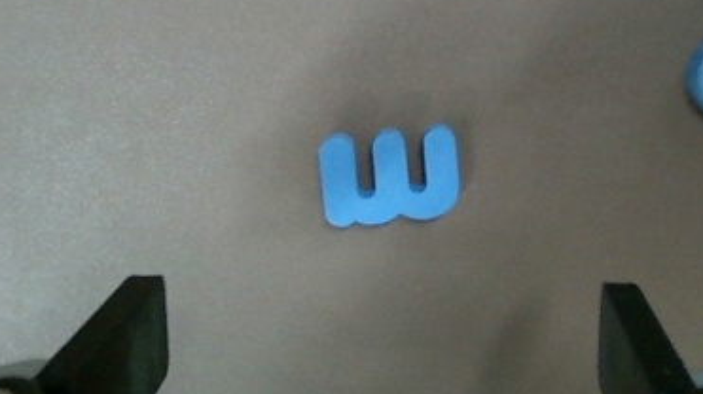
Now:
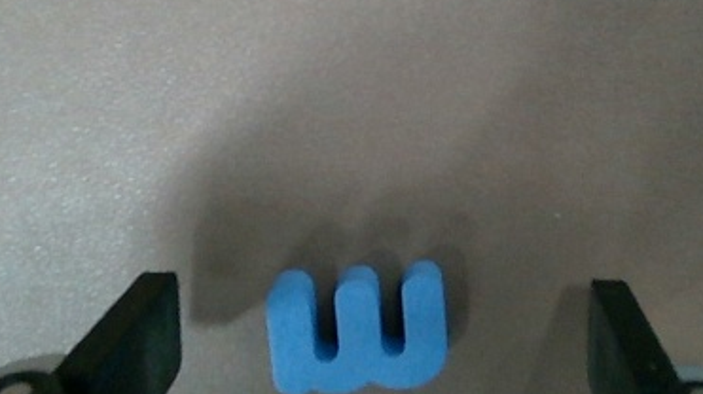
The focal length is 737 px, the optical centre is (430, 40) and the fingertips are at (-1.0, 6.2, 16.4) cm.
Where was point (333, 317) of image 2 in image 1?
[370, 165]
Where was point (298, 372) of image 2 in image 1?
[344, 207]
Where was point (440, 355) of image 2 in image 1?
[455, 192]
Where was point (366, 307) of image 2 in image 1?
[396, 158]
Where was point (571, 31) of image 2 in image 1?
out of view
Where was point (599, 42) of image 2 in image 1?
out of view
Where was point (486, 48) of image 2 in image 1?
out of view
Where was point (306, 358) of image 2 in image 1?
[350, 196]
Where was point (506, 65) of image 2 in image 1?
out of view
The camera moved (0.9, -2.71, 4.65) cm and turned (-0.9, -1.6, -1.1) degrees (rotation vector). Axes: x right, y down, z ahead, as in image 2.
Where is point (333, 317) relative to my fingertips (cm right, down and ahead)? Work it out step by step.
Match in image 1: (370, 165)
Lens distortion: small
With the camera's turn undone = (370, 165) rotated by (0.9, 1.6, 1.1) degrees = (389, 152)
Shift in y = 152 - 317 = -165 px
Pixels from centre = 152 - 40 = 112 px
Depth = (focal length * move down - pixels from centre * move ahead) / shift = (737 * (-2.71) - 112 * 4.65) / (-165) = (-1997.27 - 520.8) / (-165) = -2518.07 / (-165) = 15.3 cm
Right of the camera = (x - centre x) * depth / focal length = (333 - 430) * 15.3 / 737 = -2.0 cm
Down from the camera = (y - centre y) * depth / focal length = (317 - 40) * 15.3 / 737 = 5.8 cm
From the fingertips = (right, down, depth) - fingertips = (-2.0, 5.8, 15.3) - (-1.0, 6.2, 16.4) = (-1.0, -0.4, -1.1) cm
Between the fingers? yes
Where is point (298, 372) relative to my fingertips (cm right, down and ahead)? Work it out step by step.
Match in image 1: (344, 207)
Lens distortion: small
With the camera's turn undone = (344, 207) rotated by (0.9, 1.6, 1.1) degrees = (362, 193)
Shift in y = 193 - 372 = -179 px
Pixels from centre = 193 - 40 = 153 px
Depth = (focal length * move down - pixels from centre * move ahead) / shift = (737 * (-2.71) - 153 * 4.65) / (-179) = (-1997.27 - 711.45) / (-179) = -2708.72 / (-179) = 15.1 cm
Right of the camera = (x - centre x) * depth / focal length = (298 - 430) * 15.1 / 737 = -2.7 cm
Down from the camera = (y - centre y) * depth / focal length = (372 - 40) * 15.1 / 737 = 6.8 cm
From the fingertips = (right, down, depth) - fingertips = (-2.7, 6.8, 15.1) - (-1.0, 6.2, 16.4) = (-1.7, 0.6, -1.3) cm
Between the fingers? yes
